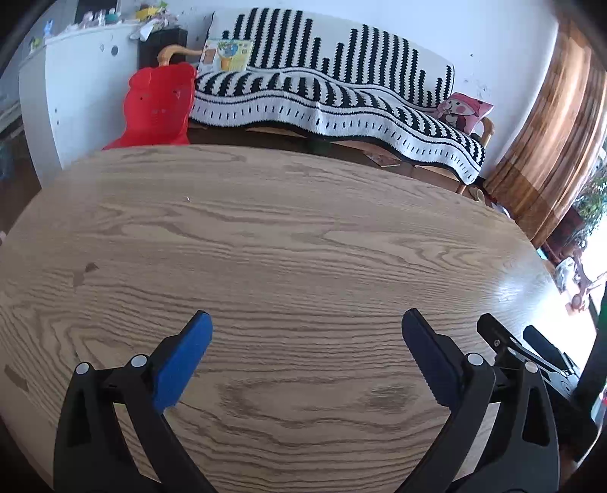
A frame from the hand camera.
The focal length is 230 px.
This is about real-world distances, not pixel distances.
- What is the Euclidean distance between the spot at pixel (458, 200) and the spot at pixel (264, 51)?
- 1278 millimetres
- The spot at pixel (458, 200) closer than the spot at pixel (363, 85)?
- yes
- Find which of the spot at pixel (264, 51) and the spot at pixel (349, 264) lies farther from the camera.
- the spot at pixel (264, 51)
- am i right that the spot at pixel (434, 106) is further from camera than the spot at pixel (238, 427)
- yes
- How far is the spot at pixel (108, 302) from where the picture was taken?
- 153 millimetres
